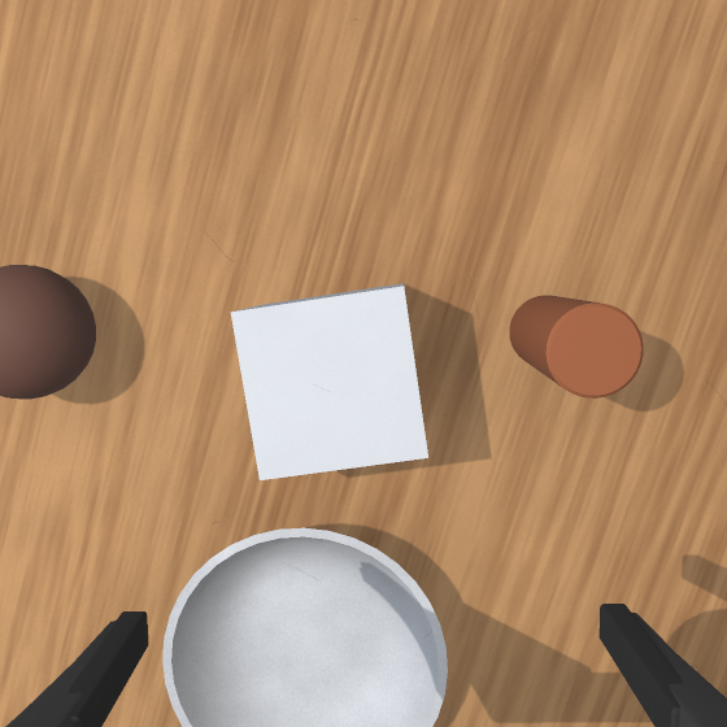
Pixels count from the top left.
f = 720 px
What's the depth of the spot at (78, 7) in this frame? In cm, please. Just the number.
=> 23.8
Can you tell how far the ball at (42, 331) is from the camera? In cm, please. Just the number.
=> 21.3
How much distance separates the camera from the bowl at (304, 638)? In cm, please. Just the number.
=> 25.7
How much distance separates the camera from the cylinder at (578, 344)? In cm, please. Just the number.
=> 18.1
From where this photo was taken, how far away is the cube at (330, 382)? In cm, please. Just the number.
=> 20.0
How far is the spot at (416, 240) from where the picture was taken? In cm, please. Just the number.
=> 24.2
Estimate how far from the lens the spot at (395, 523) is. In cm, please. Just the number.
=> 25.5
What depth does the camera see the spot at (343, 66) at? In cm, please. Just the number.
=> 23.6
